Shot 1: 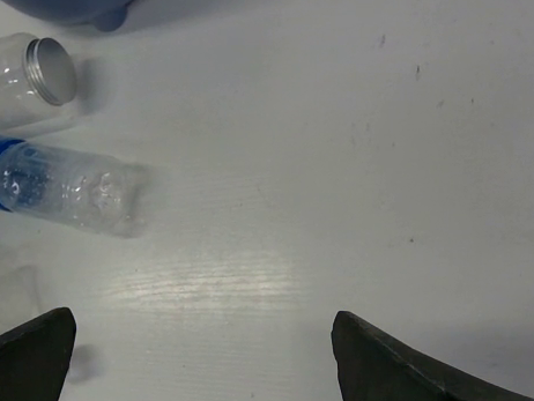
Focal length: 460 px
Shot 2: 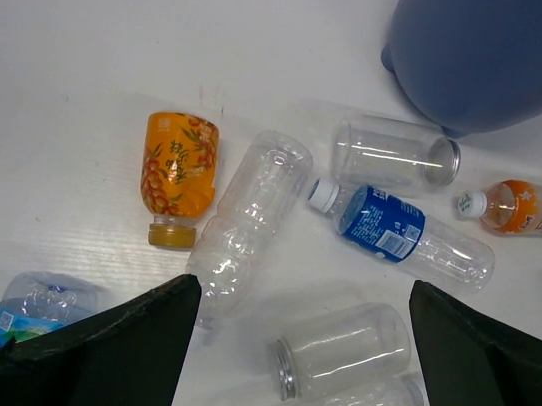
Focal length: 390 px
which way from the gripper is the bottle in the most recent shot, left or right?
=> Right
